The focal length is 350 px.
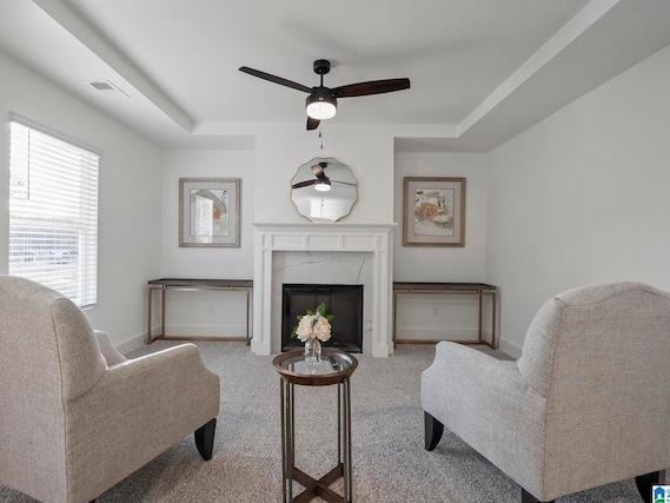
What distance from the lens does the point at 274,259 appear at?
13.1 feet

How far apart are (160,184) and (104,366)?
143 inches

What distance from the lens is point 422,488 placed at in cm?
174

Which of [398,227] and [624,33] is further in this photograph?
[398,227]

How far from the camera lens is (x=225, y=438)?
6.99 ft

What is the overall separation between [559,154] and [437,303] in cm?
213

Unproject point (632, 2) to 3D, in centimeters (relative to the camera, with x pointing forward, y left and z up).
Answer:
(189, -152, 127)

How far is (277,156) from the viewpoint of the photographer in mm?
3975

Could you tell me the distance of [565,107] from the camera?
10.5ft

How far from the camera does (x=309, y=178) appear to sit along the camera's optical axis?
3.99m

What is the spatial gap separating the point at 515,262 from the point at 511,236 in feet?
0.98

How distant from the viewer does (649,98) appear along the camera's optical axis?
242 cm

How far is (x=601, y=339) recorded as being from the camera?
4.50 feet

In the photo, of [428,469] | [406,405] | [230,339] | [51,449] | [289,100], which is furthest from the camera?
[230,339]

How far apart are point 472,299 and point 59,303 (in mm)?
4366

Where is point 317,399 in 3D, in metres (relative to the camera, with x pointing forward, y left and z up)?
(2.72, 0.14, -1.14)

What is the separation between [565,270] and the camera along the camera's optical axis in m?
3.20

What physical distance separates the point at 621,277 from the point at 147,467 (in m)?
3.27

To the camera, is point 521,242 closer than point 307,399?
No

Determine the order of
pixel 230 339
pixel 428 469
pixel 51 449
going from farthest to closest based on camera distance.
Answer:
pixel 230 339
pixel 428 469
pixel 51 449

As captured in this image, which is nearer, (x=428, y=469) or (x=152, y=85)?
(x=428, y=469)

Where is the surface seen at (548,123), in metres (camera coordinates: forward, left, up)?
(3.44, -2.00, 1.21)

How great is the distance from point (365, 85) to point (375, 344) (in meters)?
2.64
